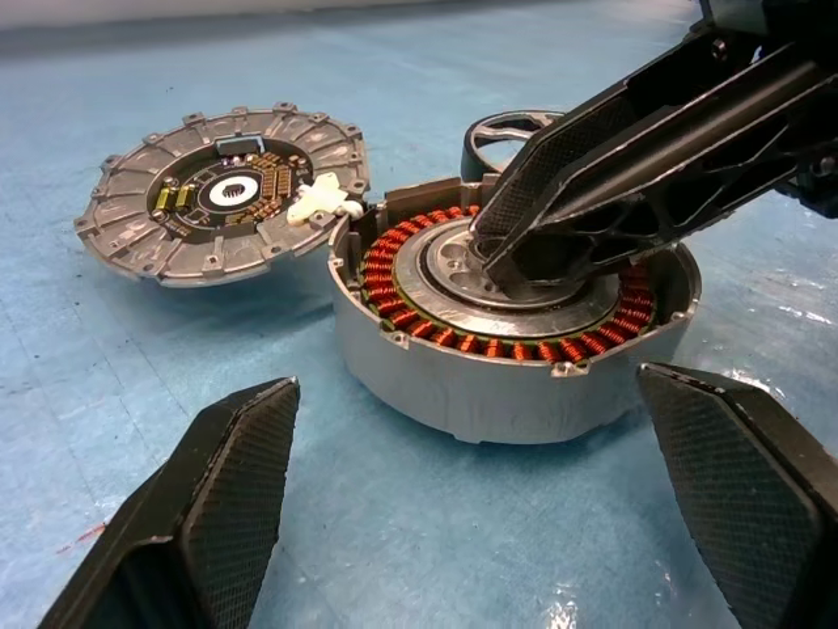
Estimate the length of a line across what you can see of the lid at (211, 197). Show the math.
Real size ~ 8.8 cm
Edges: (81, 216), (367, 175)
Size in pixels = sqrt((367 - 81)**2 + (216 - 175)**2) = 289 px
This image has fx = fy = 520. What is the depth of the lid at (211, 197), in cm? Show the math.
Depth = focal length * real size / size in pixels = 520 * 8.8 / 289 = 15.8 cm
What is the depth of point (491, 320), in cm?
12.0
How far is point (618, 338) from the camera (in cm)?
11.7
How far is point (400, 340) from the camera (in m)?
0.110
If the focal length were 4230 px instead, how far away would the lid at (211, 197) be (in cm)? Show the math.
Depth = focal length * real size / size in pixels = 4230 * 8.8 / 289 = 128.8 cm
